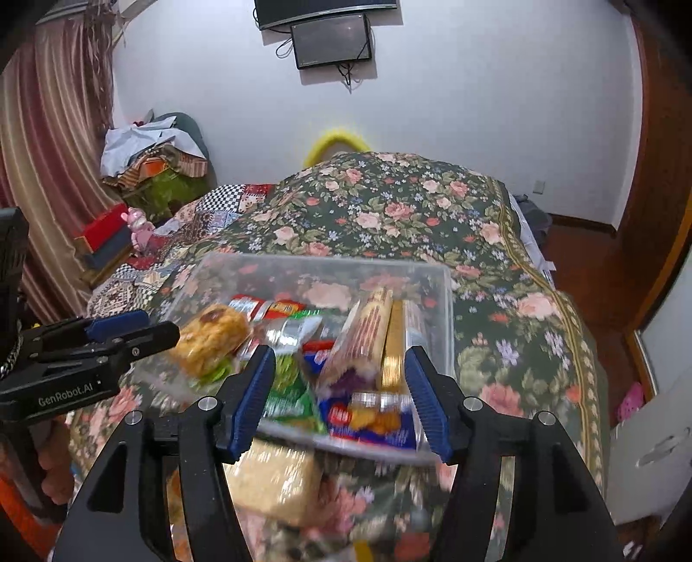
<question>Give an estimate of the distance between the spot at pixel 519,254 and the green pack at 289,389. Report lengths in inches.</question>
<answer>approximately 17.9in</answer>
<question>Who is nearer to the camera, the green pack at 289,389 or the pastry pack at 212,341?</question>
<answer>the green pack</answer>
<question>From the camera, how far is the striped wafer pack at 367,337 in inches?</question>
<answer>approximately 6.6in</answer>
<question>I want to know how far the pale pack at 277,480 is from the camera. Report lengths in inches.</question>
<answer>approximately 5.8in</answer>
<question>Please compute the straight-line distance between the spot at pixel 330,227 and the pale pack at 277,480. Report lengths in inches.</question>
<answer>approximately 17.9in</answer>
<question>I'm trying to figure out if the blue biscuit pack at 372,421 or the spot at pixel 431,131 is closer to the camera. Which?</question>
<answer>the blue biscuit pack at 372,421</answer>
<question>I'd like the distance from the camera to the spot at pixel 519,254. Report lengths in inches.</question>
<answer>approximately 16.0in</answer>
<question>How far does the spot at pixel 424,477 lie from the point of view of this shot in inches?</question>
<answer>approximately 6.5in</answer>
